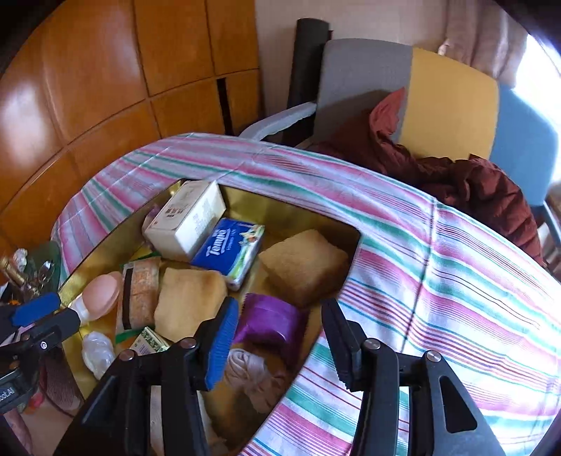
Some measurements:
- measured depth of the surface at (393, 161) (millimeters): 487
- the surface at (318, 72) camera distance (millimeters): 735
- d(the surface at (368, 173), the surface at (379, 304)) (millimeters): 246
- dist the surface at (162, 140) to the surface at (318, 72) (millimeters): 730
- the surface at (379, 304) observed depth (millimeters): 188
